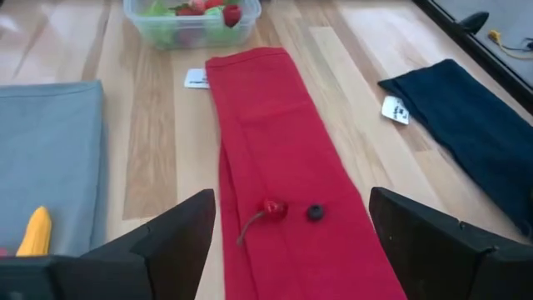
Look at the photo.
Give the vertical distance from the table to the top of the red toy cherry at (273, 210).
~2.2 cm.
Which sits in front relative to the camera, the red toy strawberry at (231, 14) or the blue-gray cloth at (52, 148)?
The blue-gray cloth.
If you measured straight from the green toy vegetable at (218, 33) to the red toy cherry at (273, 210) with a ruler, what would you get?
~25.9 cm.
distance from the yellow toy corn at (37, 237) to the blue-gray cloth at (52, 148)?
~9.0 cm.
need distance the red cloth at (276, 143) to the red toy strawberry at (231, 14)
~19.3 cm.
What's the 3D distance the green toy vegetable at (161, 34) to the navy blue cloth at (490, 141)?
~43.5 cm.
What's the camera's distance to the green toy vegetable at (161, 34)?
~34.5 cm.
